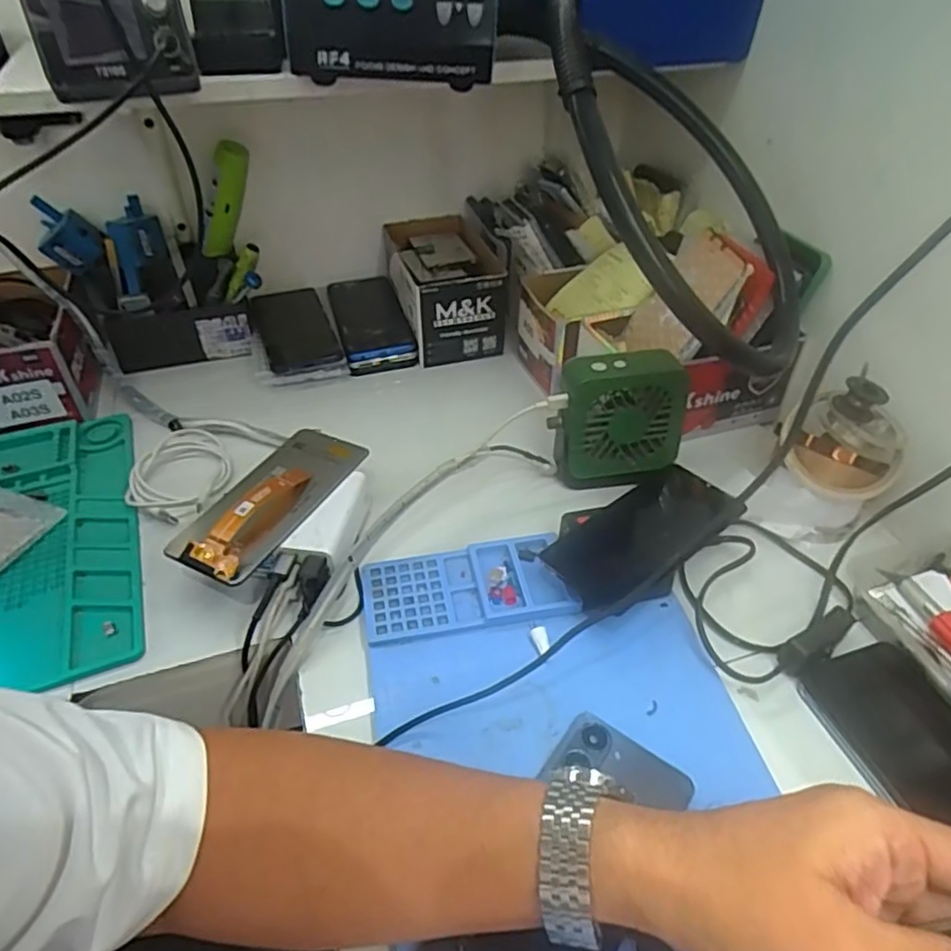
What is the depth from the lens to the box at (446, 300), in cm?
73.9
